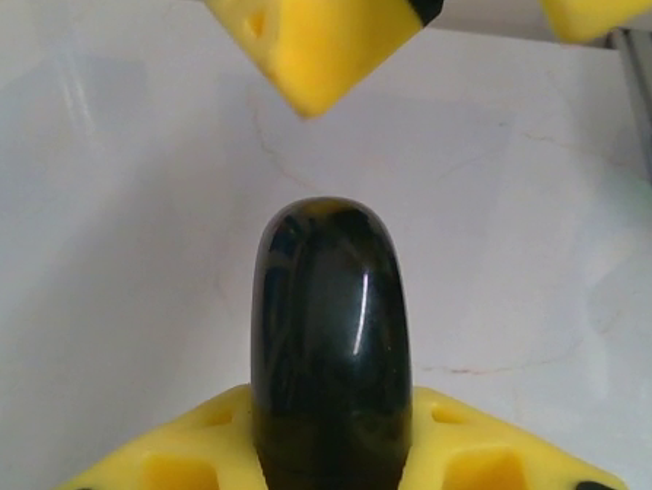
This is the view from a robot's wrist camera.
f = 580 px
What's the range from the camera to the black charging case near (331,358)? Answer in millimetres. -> 65 mm
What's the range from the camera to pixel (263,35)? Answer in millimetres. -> 107 mm
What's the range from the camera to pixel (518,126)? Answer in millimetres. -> 470 mm
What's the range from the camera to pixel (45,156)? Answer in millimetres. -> 430 mm
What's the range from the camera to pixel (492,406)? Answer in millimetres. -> 286 mm
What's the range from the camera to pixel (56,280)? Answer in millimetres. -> 340 mm
